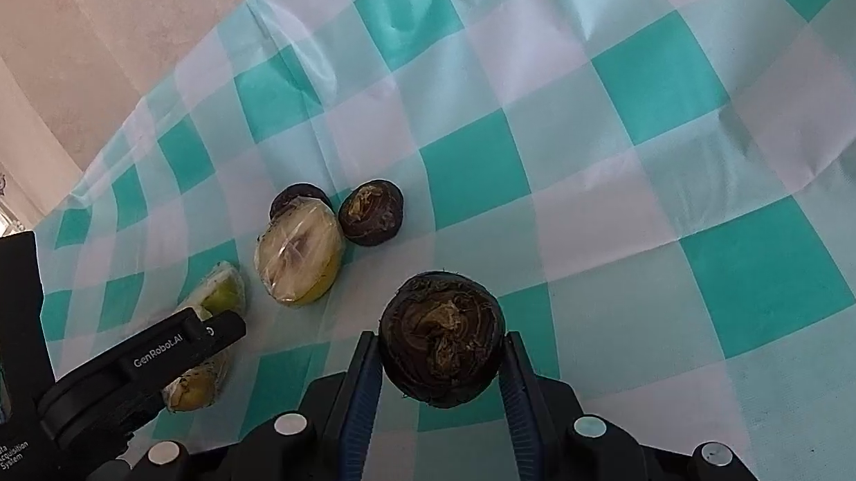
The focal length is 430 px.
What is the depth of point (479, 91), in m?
0.237
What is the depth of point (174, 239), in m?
0.330
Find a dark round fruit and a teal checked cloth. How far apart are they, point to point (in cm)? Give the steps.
Dark round fruit: at (443, 329), depth ≈ 11.1 cm
Teal checked cloth: at (670, 86), depth ≈ 17.6 cm
Difference in the image plane ≈ 14.8 cm
Depth difference = 17.6 - 11.1 = 6.5 cm
Distance = √(difference in the image plane² + depth difference²) = √(14.8² + 6.5²) = 16.2 cm
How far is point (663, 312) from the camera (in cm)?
13.4
